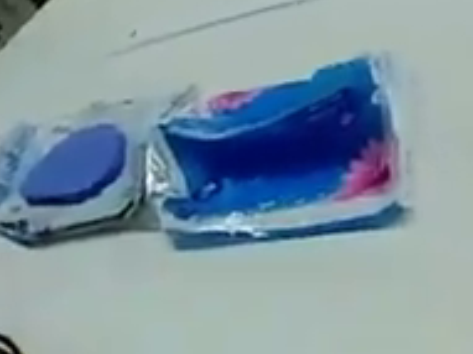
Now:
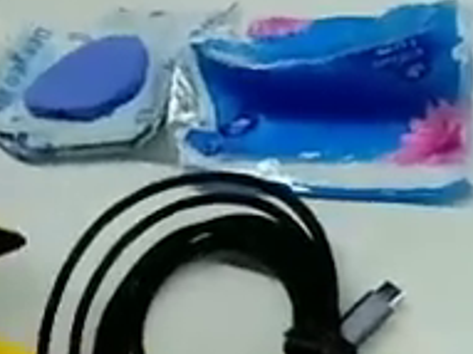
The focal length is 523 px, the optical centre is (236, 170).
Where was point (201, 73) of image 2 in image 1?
[170, 149]
